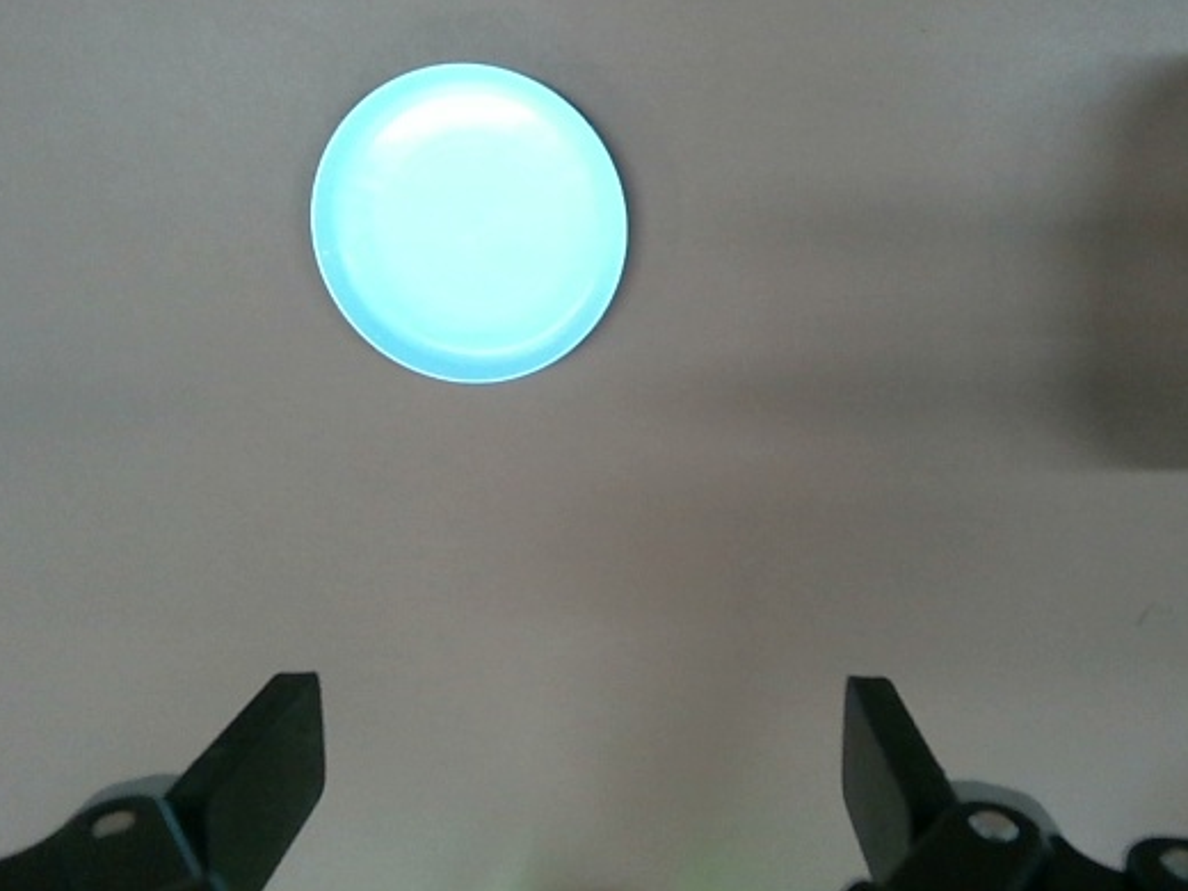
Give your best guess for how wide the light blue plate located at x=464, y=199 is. 7.2 inches
